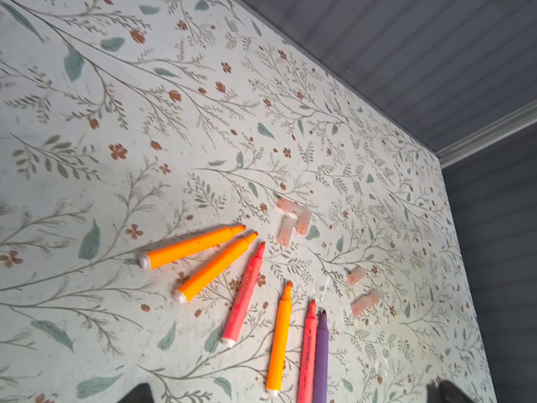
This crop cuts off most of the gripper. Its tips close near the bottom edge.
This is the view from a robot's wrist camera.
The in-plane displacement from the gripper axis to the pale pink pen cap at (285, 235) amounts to 0.006 metres to the left and 0.087 metres down.
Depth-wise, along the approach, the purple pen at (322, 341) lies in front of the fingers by 0.210 metres.
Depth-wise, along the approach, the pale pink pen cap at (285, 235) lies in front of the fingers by 0.285 metres.
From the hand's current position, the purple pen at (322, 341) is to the right.
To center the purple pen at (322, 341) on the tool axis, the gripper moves 0.041 metres to the right and 0.192 metres down.
